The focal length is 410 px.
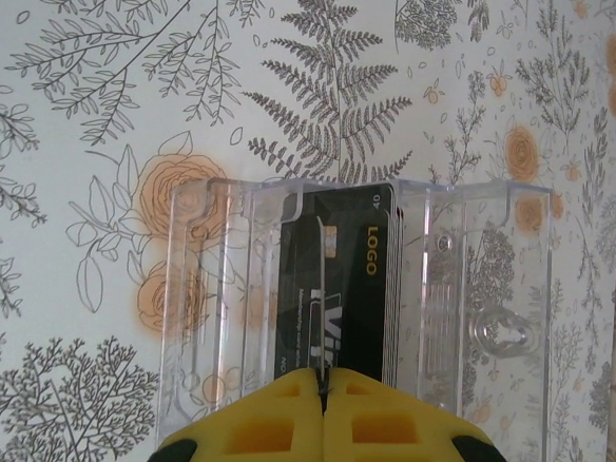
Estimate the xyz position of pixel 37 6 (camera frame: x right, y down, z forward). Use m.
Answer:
(-0.096, -0.079, 0.147)

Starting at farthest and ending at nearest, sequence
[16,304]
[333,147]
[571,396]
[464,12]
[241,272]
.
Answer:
[571,396]
[464,12]
[333,147]
[241,272]
[16,304]

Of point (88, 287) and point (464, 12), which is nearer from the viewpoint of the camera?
point (88, 287)

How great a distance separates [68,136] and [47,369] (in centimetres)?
8.4

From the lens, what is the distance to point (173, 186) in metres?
0.169

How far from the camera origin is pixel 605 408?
345 millimetres

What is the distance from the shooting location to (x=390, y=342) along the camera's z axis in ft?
0.411

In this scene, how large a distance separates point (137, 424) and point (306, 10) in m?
0.200

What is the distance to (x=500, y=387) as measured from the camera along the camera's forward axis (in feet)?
0.893

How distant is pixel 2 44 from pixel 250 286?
125 millimetres

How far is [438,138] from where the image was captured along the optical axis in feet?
0.810

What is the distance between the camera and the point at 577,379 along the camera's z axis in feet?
1.056

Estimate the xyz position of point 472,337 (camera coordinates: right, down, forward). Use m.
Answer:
(0.105, 0.068, 0.259)

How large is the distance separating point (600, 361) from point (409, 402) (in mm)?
364

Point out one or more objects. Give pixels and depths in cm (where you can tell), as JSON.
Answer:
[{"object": "clear plastic tray", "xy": [483, 299]}, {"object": "thin credit card", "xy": [321, 299], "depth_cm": 14.3}]

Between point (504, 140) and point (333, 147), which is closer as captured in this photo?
point (333, 147)

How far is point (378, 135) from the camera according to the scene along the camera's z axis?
22.3cm

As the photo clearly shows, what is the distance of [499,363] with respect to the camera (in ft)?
0.892
